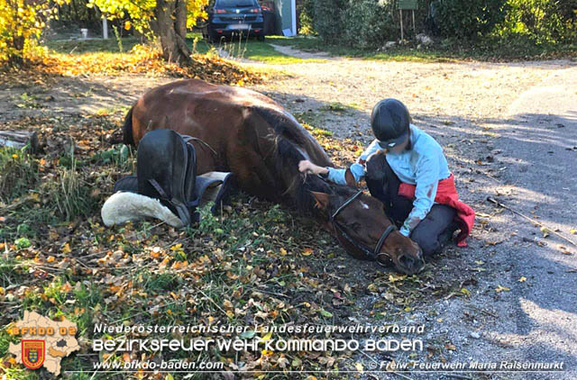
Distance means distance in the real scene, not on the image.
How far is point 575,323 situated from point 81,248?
334cm

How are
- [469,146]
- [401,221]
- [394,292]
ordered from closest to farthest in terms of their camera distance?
[394,292], [401,221], [469,146]

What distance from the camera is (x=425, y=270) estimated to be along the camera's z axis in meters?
3.62

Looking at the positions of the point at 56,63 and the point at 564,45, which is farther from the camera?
the point at 564,45

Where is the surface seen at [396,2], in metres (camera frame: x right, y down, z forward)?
(3.21, -5.59, 15.09)

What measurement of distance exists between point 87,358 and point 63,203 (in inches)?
74.6

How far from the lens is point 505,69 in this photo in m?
11.6

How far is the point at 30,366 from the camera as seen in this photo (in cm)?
261

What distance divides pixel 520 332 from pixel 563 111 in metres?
5.88

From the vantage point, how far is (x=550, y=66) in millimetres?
12000

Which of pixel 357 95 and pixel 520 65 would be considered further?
pixel 520 65

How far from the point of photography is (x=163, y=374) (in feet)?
8.54

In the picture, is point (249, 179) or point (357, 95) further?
point (357, 95)

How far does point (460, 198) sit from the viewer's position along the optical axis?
484 cm

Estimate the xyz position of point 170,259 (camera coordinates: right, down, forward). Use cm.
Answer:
(-83, 49, 356)

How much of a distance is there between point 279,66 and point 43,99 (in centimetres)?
633

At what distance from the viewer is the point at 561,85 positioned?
31.3 feet

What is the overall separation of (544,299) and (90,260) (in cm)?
305

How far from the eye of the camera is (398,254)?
11.2 feet

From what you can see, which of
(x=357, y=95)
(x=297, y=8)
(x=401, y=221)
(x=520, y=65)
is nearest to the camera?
(x=401, y=221)

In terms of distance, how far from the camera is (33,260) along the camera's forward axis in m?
3.51

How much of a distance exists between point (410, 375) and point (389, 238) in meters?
1.00

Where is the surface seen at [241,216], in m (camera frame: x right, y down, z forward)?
(-0.41, 0.23, 4.36)
